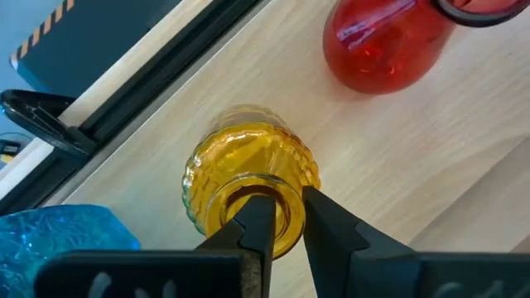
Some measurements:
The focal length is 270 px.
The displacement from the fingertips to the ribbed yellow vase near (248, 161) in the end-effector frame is 17 mm to the left, 16 mm up and 0 mm forward.
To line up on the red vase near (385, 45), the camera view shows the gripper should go up.
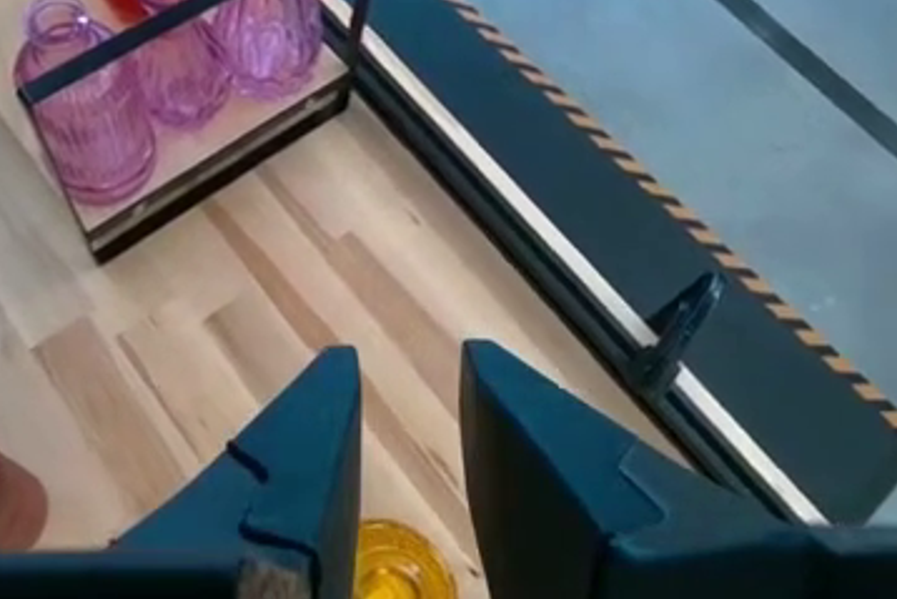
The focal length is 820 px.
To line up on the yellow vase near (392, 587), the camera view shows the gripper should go down.
